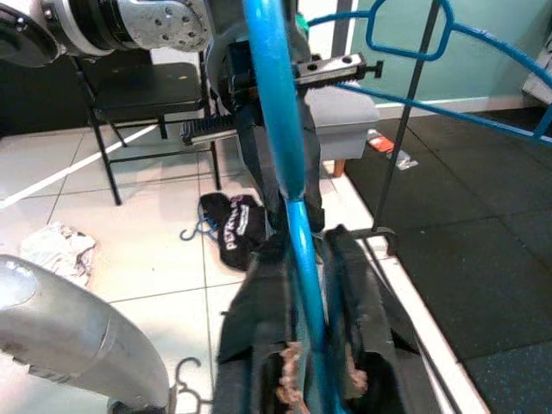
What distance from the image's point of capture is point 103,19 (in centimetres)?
25.4

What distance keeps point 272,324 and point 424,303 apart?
1.058 meters

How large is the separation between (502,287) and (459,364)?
29.7cm

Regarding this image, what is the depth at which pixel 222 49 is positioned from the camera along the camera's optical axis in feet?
0.604

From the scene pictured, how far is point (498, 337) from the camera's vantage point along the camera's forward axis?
3.024 ft

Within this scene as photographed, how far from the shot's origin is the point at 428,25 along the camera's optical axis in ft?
2.330

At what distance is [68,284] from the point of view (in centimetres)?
38.2

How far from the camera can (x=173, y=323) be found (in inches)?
38.49

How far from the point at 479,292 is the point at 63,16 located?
114.5 cm

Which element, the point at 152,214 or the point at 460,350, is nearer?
the point at 460,350

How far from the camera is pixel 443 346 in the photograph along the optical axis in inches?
36.04

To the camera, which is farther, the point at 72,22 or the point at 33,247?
the point at 33,247

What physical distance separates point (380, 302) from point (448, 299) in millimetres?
1074

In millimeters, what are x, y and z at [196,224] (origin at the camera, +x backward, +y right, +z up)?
(-1246, -292, -76)

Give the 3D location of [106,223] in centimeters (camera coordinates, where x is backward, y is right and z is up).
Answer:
(-125.0, -62.1, -7.3)

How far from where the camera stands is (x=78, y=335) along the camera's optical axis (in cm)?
36.8

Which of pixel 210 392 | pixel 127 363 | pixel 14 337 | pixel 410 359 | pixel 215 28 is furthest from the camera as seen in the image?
pixel 210 392

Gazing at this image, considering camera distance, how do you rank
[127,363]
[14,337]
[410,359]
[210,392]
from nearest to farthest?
[410,359], [14,337], [127,363], [210,392]

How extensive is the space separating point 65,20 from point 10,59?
0.069 m

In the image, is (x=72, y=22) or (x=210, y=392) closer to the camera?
(x=72, y=22)

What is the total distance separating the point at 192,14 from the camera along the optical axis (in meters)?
0.243

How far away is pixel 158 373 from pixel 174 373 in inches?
16.74

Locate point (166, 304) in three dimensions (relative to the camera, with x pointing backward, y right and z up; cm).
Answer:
(-102.0, -32.7, -29.7)
